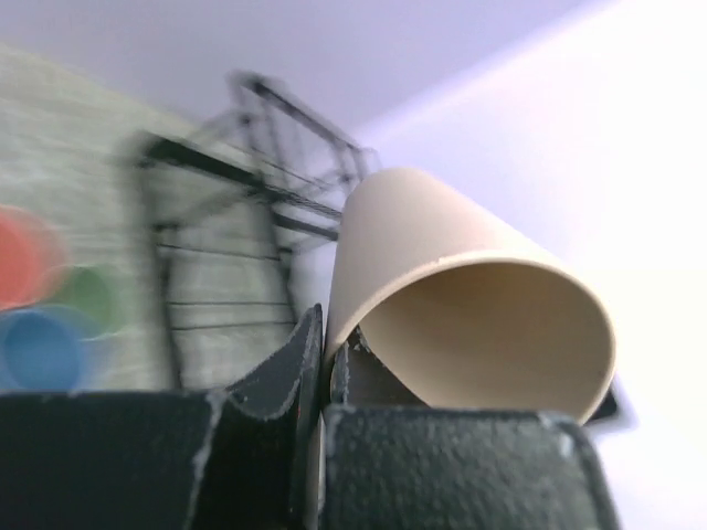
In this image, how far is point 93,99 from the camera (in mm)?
629

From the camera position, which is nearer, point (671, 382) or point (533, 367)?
point (533, 367)

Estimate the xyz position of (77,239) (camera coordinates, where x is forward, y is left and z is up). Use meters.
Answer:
(0.540, 0.345, 0.036)

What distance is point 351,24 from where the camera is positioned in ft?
2.218

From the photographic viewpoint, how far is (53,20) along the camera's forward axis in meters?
0.541

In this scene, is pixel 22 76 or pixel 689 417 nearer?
pixel 22 76

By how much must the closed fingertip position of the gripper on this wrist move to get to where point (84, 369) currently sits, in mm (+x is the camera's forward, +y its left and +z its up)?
(233, 233, -73)

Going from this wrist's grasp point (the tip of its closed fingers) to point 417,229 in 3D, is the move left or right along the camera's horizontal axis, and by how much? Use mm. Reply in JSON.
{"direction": "right", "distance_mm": 25}

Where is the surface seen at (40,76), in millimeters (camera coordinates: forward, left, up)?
(570, 415, 255)

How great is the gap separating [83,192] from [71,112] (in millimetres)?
123

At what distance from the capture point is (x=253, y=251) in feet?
2.753

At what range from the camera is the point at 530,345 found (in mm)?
158

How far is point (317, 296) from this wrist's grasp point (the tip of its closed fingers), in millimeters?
850

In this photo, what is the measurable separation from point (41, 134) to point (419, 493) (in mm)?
676

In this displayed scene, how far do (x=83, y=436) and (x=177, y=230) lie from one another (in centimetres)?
70.3

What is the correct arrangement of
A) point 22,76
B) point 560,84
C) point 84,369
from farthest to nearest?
point 560,84 > point 22,76 > point 84,369

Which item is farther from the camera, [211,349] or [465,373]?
[211,349]

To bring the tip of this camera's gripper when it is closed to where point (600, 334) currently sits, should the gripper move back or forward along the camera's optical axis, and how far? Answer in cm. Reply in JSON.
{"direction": "back", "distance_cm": 2.3}

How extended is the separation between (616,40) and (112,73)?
86.6cm

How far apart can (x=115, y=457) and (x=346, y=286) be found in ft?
0.313

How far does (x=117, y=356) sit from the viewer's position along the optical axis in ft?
1.750

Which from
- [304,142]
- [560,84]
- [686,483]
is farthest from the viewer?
[304,142]

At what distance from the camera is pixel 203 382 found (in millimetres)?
632

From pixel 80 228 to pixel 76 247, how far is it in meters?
0.029

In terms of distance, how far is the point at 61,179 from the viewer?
54.6 centimetres

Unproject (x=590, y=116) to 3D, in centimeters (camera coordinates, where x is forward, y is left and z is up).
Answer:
(79.8, -44.4, 28.2)

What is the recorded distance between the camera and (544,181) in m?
0.829
